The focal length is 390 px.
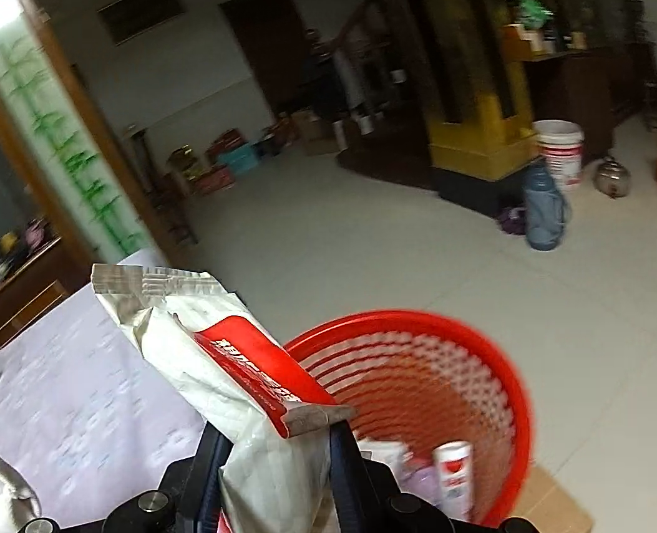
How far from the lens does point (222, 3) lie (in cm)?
382.4

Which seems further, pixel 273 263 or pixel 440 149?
pixel 273 263

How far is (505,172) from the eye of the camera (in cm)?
178.0

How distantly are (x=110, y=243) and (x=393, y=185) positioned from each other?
1888 millimetres

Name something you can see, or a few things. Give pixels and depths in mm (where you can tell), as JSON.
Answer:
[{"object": "bucket", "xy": [559, 153], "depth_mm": 1761}, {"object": "cardboard box", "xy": [549, 528]}, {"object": "red basket", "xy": [442, 379], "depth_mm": 283}]

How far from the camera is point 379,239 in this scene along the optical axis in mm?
2040

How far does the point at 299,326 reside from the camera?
1647 mm

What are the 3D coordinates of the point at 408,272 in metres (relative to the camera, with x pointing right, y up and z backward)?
(0.367, -0.019, -1.727)

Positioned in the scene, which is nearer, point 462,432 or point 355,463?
point 355,463

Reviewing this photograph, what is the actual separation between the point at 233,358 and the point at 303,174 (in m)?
3.442

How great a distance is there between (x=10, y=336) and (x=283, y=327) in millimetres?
1133

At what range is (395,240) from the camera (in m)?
1.983

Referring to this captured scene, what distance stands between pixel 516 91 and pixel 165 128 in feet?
12.535

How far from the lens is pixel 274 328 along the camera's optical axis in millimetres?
1687

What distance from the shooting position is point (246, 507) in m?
0.085

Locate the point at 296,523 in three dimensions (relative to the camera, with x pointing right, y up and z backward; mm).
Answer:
(-7, -69, -86)

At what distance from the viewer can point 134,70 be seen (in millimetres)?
3674

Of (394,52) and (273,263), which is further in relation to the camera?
(394,52)
